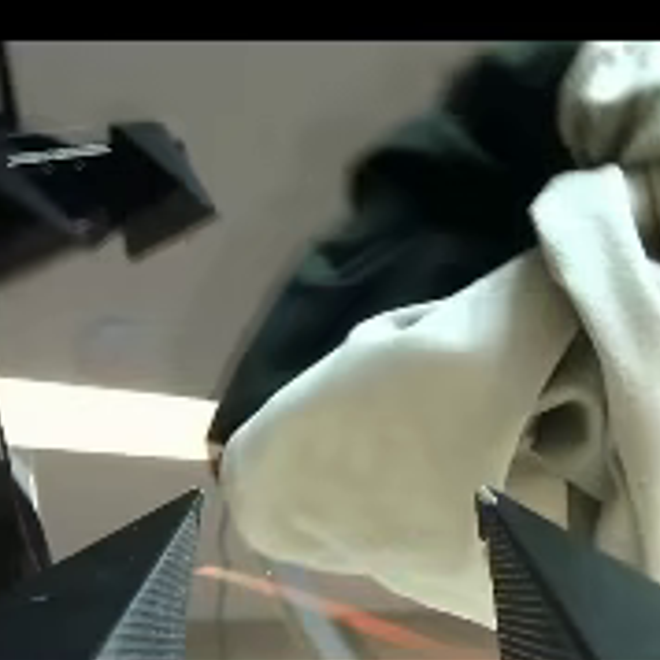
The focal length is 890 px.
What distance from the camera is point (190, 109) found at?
0.234m

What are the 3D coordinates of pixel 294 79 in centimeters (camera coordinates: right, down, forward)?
(-0.9, -6.7, 24.1)

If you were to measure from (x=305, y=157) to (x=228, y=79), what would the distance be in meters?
0.030

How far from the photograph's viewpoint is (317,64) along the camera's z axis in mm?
242

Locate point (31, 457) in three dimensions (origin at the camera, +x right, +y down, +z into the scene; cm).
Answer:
(-8.5, 3.6, 25.3)

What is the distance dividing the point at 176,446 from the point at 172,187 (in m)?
0.078

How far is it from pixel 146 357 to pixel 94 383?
0.016m

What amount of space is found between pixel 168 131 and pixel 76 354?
0.216ft

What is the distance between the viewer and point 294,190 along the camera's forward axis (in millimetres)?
251

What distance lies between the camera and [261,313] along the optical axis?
0.864 feet

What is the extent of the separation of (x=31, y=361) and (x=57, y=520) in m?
0.052

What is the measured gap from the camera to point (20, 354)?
0.241 meters

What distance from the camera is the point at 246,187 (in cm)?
24.6

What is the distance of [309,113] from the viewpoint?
0.245 metres

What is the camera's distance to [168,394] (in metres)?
0.261

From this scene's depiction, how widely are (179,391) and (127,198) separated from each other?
59mm

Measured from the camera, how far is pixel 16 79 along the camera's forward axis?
21.8cm

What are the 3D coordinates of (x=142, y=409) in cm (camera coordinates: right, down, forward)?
(-5.5, 2.3, 25.9)
